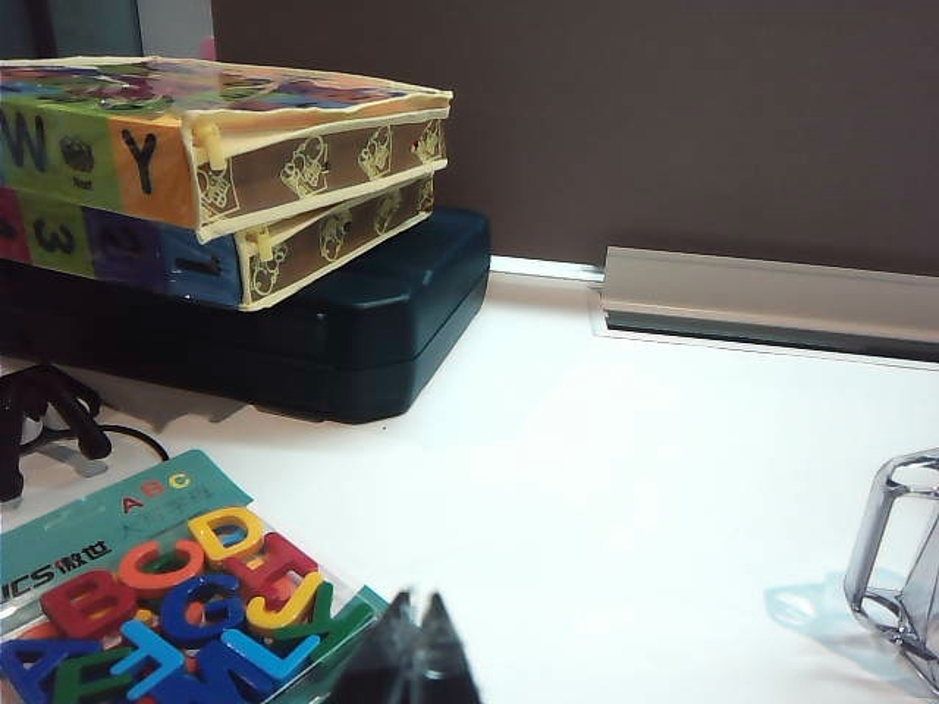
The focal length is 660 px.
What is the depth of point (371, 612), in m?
0.260
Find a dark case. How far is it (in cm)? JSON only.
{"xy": [346, 352], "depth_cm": 42.1}
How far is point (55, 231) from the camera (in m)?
0.402
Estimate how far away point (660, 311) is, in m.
0.682
